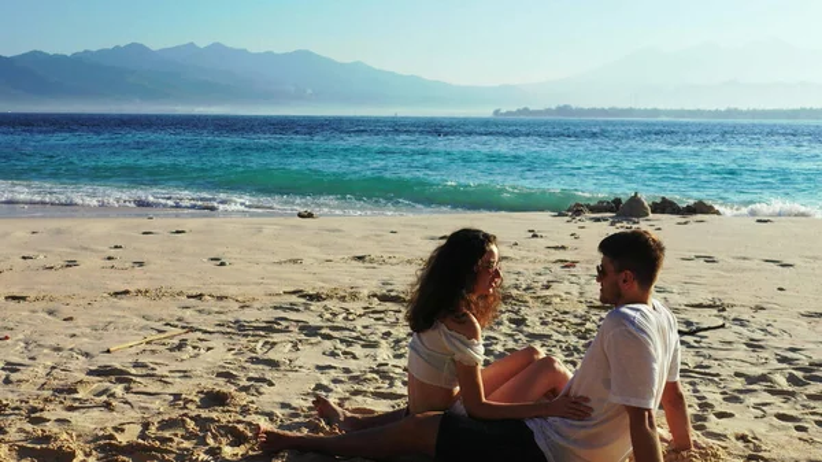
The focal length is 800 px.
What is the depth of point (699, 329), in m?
5.773
